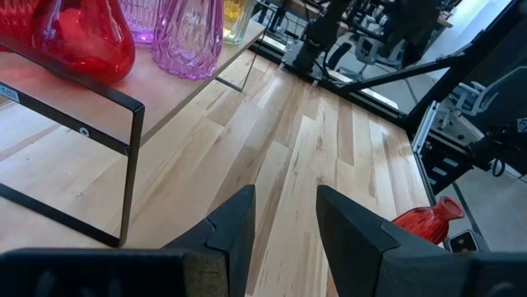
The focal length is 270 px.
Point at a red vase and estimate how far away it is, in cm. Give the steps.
Location: (423, 221)
Edge pixels: (423, 207), (440, 242)
Apparent span = √((440 - 423)² + (242 - 207)²) = 39 px
Actual span ≈ 5.6 cm
Distance from the camera = focal length × actual span / apparent span = 270 × 5.6 / 39 = 38.8 cm
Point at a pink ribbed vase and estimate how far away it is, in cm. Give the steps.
Location: (189, 27)
Edge pixels: (154, 40), (221, 40)
Apparent span = 221 - 154 = 67 px
Actual span ≈ 6.7 cm
Distance from the camera = focal length × actual span / apparent span = 270 × 6.7 / 67 = 27.0 cm
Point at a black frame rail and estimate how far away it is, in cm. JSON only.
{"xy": [128, 149], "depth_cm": 18.8}
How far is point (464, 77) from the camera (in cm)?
67.5
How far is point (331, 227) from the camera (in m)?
0.088
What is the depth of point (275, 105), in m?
0.603
